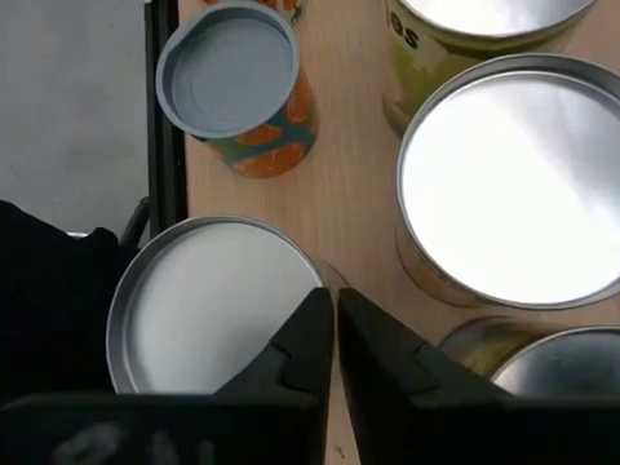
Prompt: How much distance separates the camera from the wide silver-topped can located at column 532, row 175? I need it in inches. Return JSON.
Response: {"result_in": 4.5}

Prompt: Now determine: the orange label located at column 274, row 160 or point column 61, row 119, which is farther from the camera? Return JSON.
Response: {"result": "point column 61, row 119"}

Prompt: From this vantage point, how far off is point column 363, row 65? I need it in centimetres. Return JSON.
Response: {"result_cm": 23.1}

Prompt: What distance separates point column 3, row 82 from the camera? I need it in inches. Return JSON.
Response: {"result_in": 51.4}

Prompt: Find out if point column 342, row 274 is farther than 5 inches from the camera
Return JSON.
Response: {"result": true}

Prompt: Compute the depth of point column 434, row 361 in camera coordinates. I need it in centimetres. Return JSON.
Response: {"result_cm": 6.6}

